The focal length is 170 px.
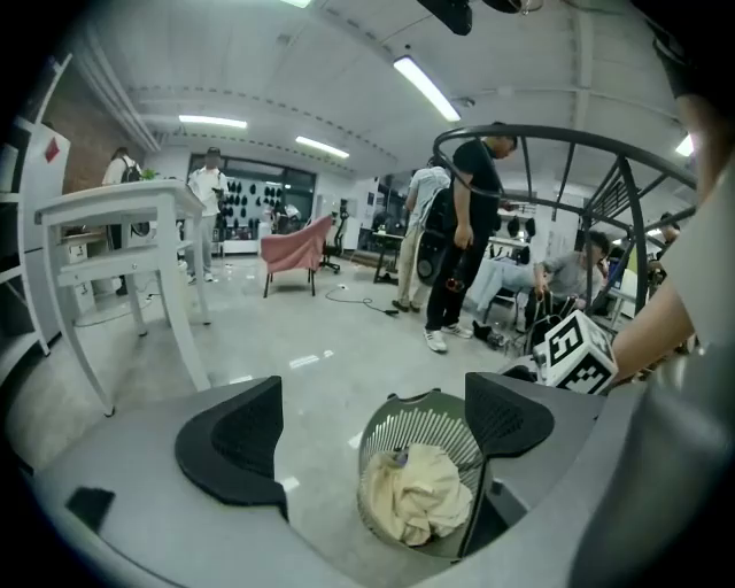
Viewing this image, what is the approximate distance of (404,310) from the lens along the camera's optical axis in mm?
1736

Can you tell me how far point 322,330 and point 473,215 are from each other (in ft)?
4.07

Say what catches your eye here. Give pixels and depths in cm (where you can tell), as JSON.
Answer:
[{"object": "standing person", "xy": [466, 229], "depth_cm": 87.5}, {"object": "pink chair", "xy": [298, 248], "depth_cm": 160.4}, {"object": "basket", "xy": [395, 436], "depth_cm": 39.7}, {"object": "table", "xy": [120, 204]}]

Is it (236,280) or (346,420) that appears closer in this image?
(346,420)

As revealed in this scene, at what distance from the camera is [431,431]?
1.330 ft

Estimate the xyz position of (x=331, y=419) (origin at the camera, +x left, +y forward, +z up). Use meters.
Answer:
(0.150, 0.550, -0.475)

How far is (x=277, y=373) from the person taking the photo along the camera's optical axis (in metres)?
0.72

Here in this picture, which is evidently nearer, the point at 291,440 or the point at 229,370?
the point at 291,440

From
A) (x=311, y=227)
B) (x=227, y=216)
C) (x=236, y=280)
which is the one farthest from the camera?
(x=227, y=216)

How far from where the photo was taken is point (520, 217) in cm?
197.8

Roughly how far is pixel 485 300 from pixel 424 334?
81.3cm

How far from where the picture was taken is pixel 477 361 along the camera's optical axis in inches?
39.47

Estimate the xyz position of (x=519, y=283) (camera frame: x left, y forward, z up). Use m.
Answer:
(-1.556, 1.503, 0.095)

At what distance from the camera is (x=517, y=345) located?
4.040 feet

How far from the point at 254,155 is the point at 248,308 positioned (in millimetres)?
4630

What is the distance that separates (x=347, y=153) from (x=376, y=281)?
3018 mm

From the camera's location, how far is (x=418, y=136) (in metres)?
2.64

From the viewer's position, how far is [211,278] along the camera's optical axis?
1827mm
